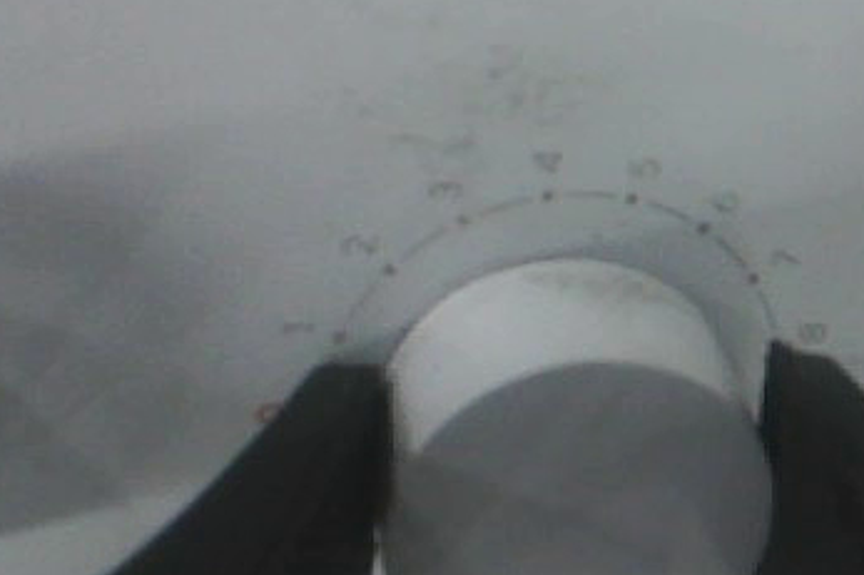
How far is the round button located at (581,494) displaced sideways from the gripper fingers, in mm?
1 mm right
